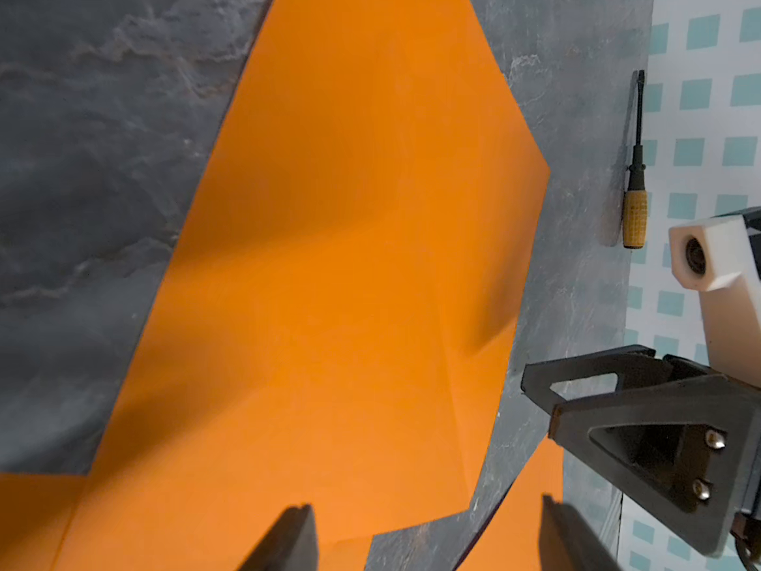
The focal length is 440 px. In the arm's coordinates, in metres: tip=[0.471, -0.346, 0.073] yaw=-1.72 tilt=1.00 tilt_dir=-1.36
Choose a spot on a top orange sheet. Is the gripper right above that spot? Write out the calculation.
Top orange sheet: at (317, 373)
Going straight down, the gripper lands at: (269, 459)
Offset right in the picture ~ 0.017 m
Offset up in the picture ~ 0.019 m
Picture right, in the arm's axes = (cos(yaw), sin(yaw)) = (cos(-1.72), sin(-1.72)) = (-0.149, -0.989)
Picture up, in the arm's axes = (-sin(yaw), cos(yaw)) = (0.989, -0.149)
Move = offset right * picture right + offset up * picture up = 0.017 * (-0.149, -0.989) + 0.019 * (0.989, -0.149) = (0.016, -0.020) m
Target = tip + move = (0.471, -0.346) + (0.016, -0.020) = (0.487, -0.366) m
Length of the move = sqrt(0.016**2 + (-0.020)**2) = 0.026 m
Lined up (within 0.02 m)? 0.026 >= 0.02, so no
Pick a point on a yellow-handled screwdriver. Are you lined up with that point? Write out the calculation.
Yellow-handled screwdriver: at (634, 194)
Going straight down, the gripper lands at: (269, 459)
Offset right in the picture ~ 0.418 m
Offset up in the picture ~ 0.078 m
Picture right, in the arm's axes = (cos(yaw), sin(yaw)) = (cos(-1.72), sin(-1.72)) = (-0.149, -0.989)
Picture up, in the arm's axes = (-sin(yaw), cos(yaw)) = (0.989, -0.149)
Move = offset right * picture right + offset up * picture up = 0.418 * (-0.149, -0.989) + 0.078 * (0.989, -0.149) = (0.015, -0.425) m
Target = tip + move = (0.471, -0.346) + (0.015, -0.425) = (0.486, -0.771) m
Length of the move = sqrt(0.015**2 + (-0.425)**2) = 0.425 m
Lined up (within 0.02 m)? 0.425 >= 0.02, so no
